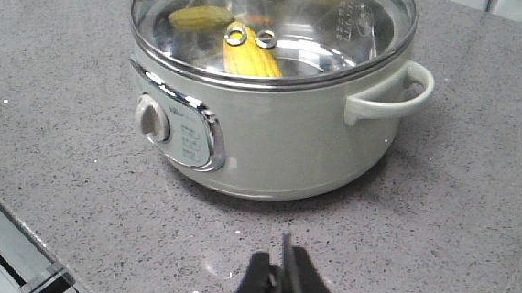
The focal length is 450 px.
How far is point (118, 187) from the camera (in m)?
0.422
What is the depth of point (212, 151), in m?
0.340
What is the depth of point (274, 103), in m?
0.307
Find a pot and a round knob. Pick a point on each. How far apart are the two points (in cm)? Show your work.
Pot: at (294, 133), depth ≈ 32.6 cm
Round knob: at (149, 114), depth ≈ 35.1 cm
Gap in the image plane ≈ 11.2 cm
Depth gap = 35.1 - 32.6 = 2.5 cm
Straight-line distance = √(gap in the image plane² + depth gap²) = √(11.2² + 2.5²) = 11.5 cm
